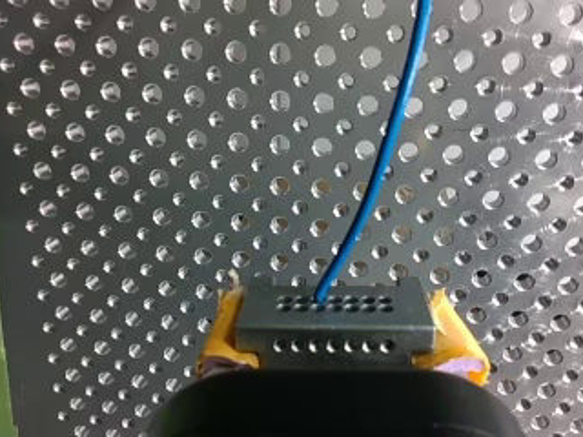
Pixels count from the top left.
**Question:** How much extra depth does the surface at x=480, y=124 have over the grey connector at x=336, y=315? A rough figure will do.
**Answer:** 13 centimetres

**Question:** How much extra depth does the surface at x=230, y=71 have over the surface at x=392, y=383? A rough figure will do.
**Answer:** 17 centimetres

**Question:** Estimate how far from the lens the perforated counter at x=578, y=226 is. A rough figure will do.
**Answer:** 25 centimetres

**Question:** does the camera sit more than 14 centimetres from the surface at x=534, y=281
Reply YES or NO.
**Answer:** YES

